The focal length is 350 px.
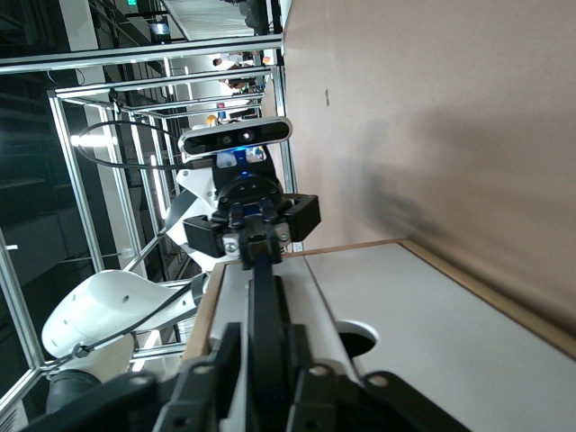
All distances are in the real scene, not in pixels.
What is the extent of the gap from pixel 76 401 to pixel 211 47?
1317mm

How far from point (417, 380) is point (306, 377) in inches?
2.95

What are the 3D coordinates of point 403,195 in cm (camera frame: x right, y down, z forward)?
(12.1, -2.3, 37.1)

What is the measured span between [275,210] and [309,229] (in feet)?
0.128

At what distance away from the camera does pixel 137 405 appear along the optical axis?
10.4cm

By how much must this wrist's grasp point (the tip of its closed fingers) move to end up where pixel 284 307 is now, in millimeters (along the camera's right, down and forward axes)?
(8, -7, 42)

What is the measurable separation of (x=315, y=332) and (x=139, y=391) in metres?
0.120

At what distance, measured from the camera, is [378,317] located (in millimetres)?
220

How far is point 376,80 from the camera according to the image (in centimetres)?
40.6

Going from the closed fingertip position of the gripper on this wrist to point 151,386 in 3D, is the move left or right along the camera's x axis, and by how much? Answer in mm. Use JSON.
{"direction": "left", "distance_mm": 34}

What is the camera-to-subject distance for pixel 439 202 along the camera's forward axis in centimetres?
29.7

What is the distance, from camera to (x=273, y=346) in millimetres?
147

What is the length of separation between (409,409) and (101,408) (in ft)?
0.284

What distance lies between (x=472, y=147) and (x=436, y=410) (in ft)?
0.650

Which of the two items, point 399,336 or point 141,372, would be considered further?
point 399,336

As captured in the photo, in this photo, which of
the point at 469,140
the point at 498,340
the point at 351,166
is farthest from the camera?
the point at 351,166

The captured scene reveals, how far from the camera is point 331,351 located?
0.187 meters

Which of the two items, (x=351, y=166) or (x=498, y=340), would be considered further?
(x=351, y=166)

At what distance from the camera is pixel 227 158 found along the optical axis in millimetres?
357

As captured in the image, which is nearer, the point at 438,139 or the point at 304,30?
the point at 438,139

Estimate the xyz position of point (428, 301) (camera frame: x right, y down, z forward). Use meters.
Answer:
(0.093, 0.056, 0.233)

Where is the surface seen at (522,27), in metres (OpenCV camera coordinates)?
(0.125, -0.103, 0.186)

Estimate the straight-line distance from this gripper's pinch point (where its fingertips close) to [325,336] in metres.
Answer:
0.051

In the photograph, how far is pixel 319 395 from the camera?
10.3cm

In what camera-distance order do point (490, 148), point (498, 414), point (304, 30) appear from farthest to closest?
point (304, 30)
point (490, 148)
point (498, 414)

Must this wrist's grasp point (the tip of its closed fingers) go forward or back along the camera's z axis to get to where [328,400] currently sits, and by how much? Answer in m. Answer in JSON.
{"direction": "back", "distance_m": 0.064}

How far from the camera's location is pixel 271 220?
0.304 m
